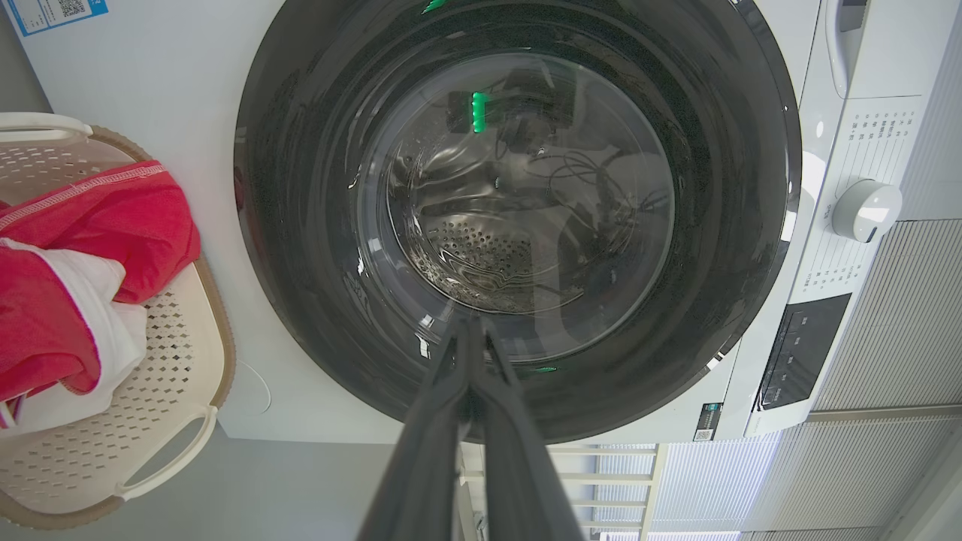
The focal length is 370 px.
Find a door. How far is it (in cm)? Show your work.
Pixel: (301, 226)
Edges: (246, 221), (782, 221)
Size in pixels = 782 - 246 = 536 px
Actual size: about 42.6 cm
Depth = focal length * actual size / size in pixels = 370 * 42.6 / 536 = 29.4 cm
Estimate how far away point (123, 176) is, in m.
0.277
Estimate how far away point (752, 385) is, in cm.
39.3
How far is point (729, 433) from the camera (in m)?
0.428
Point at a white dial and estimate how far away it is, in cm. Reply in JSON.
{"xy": [864, 210], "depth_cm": 28.8}
